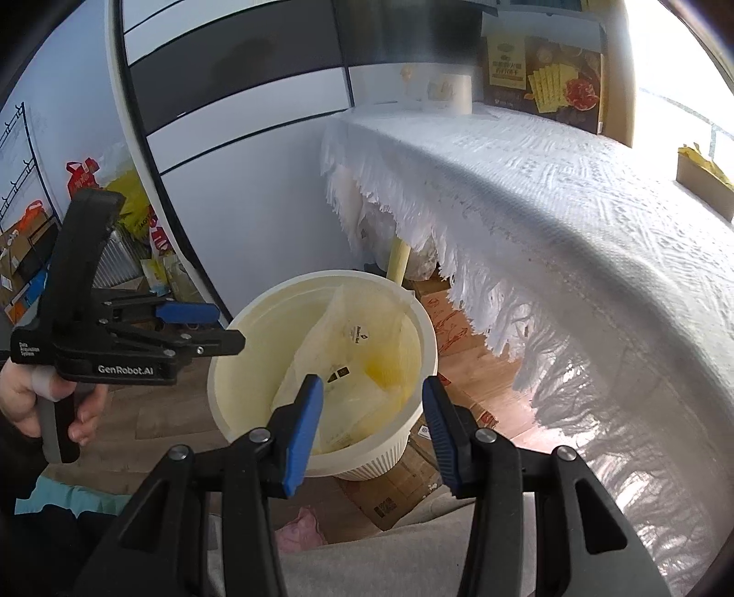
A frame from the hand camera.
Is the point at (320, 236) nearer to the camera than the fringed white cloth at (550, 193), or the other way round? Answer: The fringed white cloth at (550, 193).
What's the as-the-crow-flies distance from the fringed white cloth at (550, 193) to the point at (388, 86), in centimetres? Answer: Approx. 68.8 centimetres.
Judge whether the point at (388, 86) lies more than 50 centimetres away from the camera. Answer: Yep.
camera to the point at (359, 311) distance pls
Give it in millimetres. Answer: Approx. 345 millimetres.
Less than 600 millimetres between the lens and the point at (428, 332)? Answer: Yep.
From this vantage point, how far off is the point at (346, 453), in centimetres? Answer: Approx. 19.2 centimetres.
